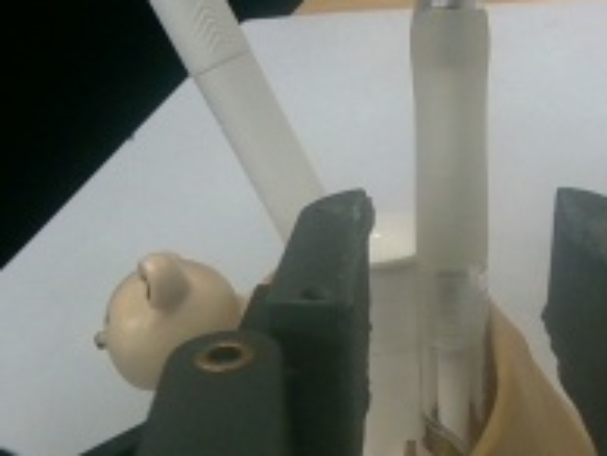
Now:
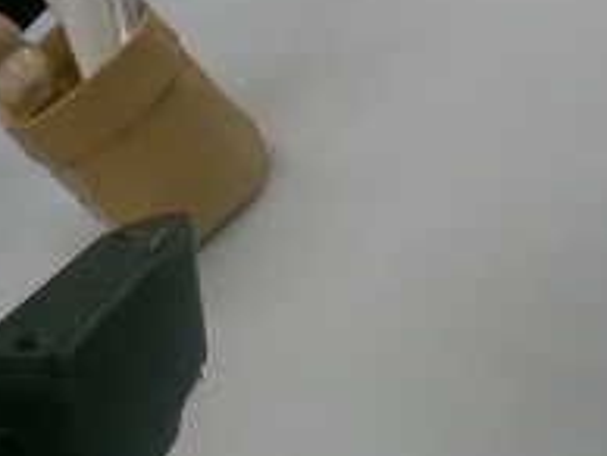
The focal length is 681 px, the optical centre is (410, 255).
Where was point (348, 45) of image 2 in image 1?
out of view
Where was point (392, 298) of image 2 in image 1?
out of view
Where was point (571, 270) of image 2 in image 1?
out of view
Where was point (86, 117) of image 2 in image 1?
out of view
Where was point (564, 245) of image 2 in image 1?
out of view
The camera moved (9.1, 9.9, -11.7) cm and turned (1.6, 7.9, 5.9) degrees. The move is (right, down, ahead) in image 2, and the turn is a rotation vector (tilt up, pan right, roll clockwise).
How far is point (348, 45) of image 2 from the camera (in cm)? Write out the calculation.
In image 1: out of view, so can't triangulate
Depth by eye ≈ 31.8 cm
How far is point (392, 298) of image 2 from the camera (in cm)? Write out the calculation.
In image 1: out of view, so can't triangulate
Depth by eye ≈ 20.8 cm
